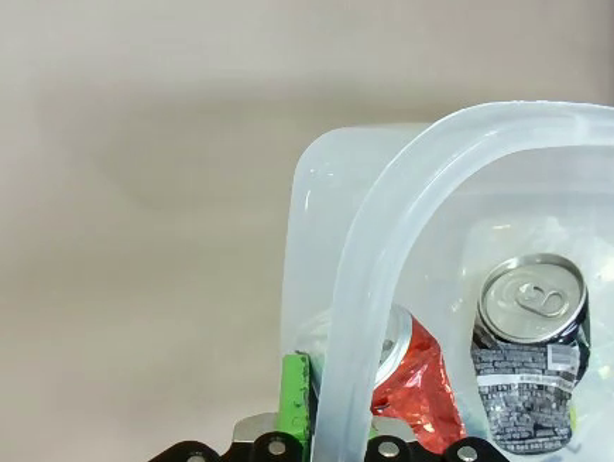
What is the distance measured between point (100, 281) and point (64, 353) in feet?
0.195

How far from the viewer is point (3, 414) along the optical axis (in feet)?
1.004

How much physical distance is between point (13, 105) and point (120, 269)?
0.418ft

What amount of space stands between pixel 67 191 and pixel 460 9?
326 mm

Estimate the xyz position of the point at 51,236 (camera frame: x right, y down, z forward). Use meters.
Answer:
(-0.161, 0.002, 0.296)

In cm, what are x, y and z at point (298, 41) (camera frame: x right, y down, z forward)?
(-0.5, -12.9, 33.2)

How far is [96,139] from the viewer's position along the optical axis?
294 mm

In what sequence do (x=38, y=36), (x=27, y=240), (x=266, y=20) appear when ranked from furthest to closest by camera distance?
1. (x=266, y=20)
2. (x=27, y=240)
3. (x=38, y=36)

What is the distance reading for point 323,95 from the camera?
350mm

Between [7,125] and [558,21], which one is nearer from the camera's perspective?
[7,125]

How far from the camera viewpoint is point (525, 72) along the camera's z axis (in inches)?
16.67

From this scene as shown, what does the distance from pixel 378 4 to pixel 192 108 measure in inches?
6.16

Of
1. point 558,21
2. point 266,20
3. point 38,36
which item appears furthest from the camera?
point 558,21

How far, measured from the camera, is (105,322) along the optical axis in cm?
32.5

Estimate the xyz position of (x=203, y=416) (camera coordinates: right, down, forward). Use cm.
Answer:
(-8.0, 14.4, 37.6)

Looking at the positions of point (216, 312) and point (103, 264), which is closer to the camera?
point (103, 264)

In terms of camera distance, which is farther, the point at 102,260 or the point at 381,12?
the point at 381,12

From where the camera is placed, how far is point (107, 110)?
0.293 metres

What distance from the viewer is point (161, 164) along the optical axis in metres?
0.315

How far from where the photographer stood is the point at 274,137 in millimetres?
343

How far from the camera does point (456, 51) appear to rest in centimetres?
38.7

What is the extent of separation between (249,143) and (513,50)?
255 mm

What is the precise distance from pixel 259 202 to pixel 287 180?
0.083 feet
